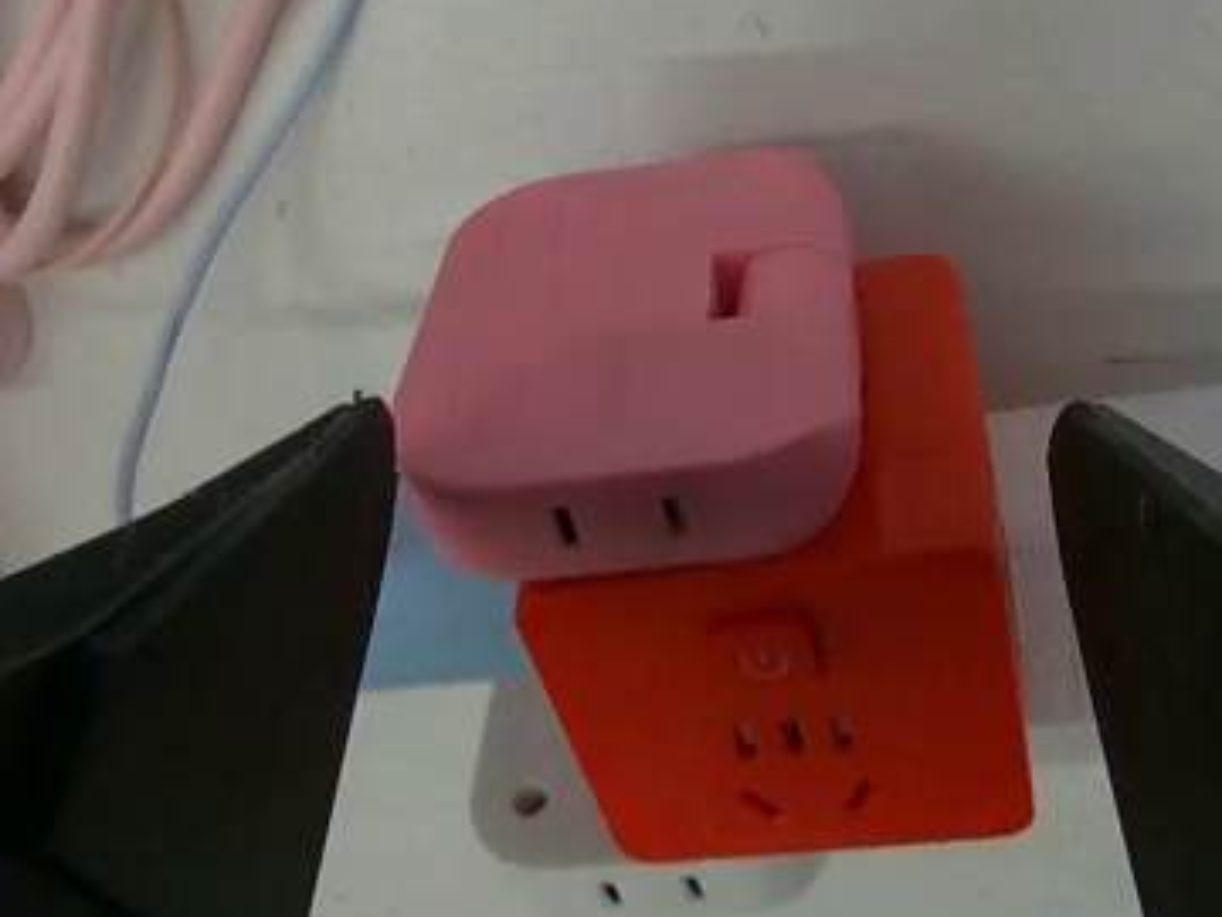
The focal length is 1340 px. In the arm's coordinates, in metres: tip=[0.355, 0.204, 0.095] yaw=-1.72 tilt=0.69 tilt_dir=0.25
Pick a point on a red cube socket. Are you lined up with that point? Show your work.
Red cube socket: at (809, 697)
Where the gripper would land if lowered vertically: (720, 436)
Error right in the picture ≈ 0.009 m
Error up in the picture ≈ -0.036 m
Picture right, in the arm's axes = (cos(yaw), sin(yaw)) = (cos(-1.72), sin(-1.72)) = (-0.149, -0.989)
Picture up, in the arm's axes = (-sin(yaw), cos(yaw)) = (0.989, -0.149)
Move = error right × picture right + error up × picture up = 0.009 × (-0.149, -0.989) + (-0.036) × (0.989, -0.149) = (-0.037, -0.004) m
Goal = tip + move = (0.355, 0.204) + (-0.037, -0.004) = (0.318, 0.200) m
Length of the move = √((-0.037)² + (-0.004)²) = 0.037 m
Lined up (within 0.02 m)? 0.037 ≥ 0.02, so no
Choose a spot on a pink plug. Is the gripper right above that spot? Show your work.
Pink plug: at (626, 399)
Where the gripper would land if lowered vertically: (720, 436)
Error right in the picture ≈ -0.011 m
Error up in the picture ≈ 0.002 m
Picture right, in the arm's axes = (cos(yaw), sin(yaw)) = (cos(-1.72), sin(-1.72)) = (-0.149, -0.989)
Picture up, in the arm's axes = (-sin(yaw), cos(yaw)) = (0.989, -0.149)
Move = error right × picture right + error up × picture up = -0.011 × (-0.149, -0.989) + 0.002 × (0.989, -0.149) = (0.004, 0.011) m
Goal = tip + move = (0.355, 0.204) + (0.004, 0.011) = (0.359, 0.215) m
Length of the move = √(0.004² + 0.011²) = 0.012 m
Lined up (within 0.02 m)? 0.012 < 0.02, so yes
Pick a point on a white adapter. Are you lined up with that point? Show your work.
White adapter: at (538, 816)
Where the gripper would land if lowered vertically: (720, 436)
Error right in the picture ≈ -0.037 m
Error up in the picture ≈ -0.075 m
Picture right, in the arm's axes = (cos(yaw), sin(yaw)) = (cos(-1.72), sin(-1.72)) = (-0.149, -0.989)
Picture up, in the arm's axes = (-sin(yaw), cos(yaw)) = (0.989, -0.149)
Move = error right × picture right + error up × picture up = -0.037 × (-0.149, -0.989) + (-0.075) × (0.989, -0.149) = (-0.069, 0.048) m
Goal = tip + move = (0.355, 0.204) + (-0.069, 0.048) = (0.286, 0.252) m
Length of the move = √((-0.069)² + 0.048²) = 0.084 m
Lined up (within 0.02 m)? 0.084 ≥ 0.02, so no
